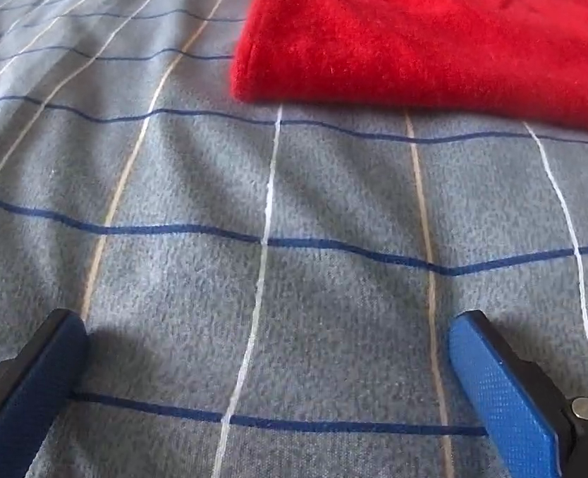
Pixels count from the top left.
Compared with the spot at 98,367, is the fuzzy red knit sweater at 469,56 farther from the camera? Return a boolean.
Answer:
True
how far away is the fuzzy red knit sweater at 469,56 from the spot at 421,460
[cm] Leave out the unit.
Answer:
14.8
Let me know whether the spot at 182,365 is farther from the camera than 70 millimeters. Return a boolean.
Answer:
True
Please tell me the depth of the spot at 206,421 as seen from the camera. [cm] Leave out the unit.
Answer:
8.2
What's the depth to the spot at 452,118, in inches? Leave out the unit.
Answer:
6.0
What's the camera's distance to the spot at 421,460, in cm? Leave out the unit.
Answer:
7.8
